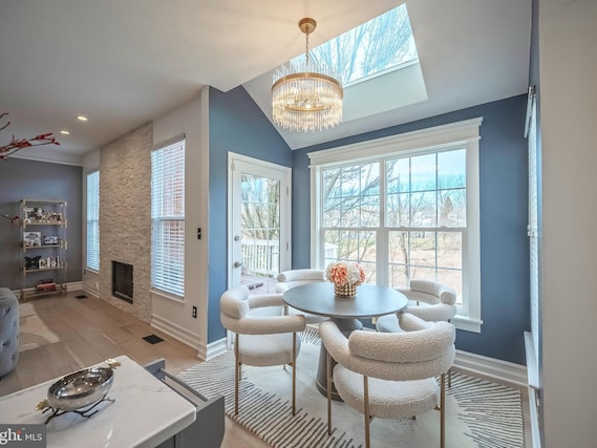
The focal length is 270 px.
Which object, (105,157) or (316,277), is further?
(105,157)

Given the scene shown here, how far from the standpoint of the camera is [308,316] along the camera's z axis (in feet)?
8.16

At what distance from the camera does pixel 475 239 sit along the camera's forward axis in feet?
7.78

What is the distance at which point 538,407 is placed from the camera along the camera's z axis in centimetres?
146

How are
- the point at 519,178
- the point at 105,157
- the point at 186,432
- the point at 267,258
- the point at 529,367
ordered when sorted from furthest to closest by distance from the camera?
the point at 105,157 > the point at 267,258 > the point at 519,178 > the point at 529,367 > the point at 186,432

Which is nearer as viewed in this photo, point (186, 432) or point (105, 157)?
point (186, 432)

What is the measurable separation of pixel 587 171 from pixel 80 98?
14.1ft

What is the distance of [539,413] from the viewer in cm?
141

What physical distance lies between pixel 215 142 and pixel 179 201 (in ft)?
2.84

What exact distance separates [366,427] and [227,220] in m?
2.22

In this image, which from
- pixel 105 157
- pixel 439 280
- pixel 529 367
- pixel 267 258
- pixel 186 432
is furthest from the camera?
pixel 105 157

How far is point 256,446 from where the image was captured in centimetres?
163

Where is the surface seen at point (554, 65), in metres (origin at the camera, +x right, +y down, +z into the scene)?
(1.14, -0.70, 1.13)

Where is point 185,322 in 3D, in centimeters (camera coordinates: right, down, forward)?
(-126, 111, 304)

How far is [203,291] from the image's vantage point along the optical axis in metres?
2.79

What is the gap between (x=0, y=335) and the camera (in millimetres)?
2385

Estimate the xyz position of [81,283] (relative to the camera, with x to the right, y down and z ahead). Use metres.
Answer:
(-4.34, 1.20, 5.52)

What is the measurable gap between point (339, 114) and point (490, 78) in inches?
55.0

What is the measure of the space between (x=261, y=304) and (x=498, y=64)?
108 inches

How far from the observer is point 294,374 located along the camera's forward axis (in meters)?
1.87

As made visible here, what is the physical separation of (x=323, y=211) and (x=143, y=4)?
2.57m

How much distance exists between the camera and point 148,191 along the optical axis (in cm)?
363

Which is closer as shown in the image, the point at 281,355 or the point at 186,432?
the point at 186,432
